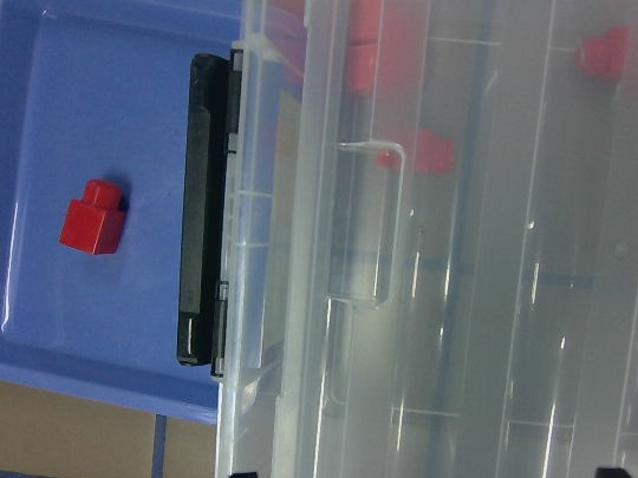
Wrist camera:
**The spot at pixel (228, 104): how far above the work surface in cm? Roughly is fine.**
16 centimeters

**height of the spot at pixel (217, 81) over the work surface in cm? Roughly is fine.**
15 centimeters

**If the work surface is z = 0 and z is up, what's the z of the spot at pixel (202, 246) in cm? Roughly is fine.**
15 centimeters

